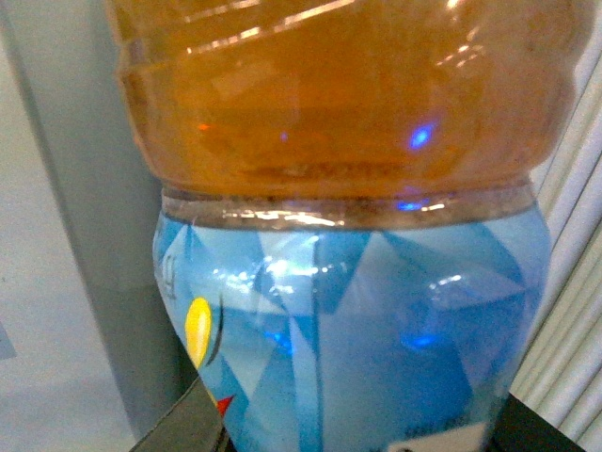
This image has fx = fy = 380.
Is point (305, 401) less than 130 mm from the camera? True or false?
True.
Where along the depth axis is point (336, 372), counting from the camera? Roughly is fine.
About 3 in.
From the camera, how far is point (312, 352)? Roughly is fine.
About 3 in from the camera.
